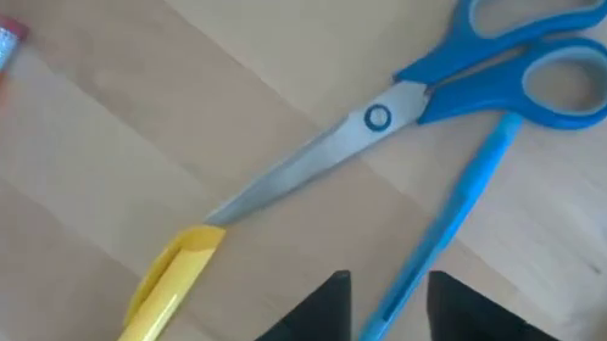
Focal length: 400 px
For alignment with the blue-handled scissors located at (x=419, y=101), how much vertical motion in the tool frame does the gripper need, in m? 0.042 up
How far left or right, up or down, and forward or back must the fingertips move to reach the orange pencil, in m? 0.146 to the left; 0.070 up; 0.073 forward
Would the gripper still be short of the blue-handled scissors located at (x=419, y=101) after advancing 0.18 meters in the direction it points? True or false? False
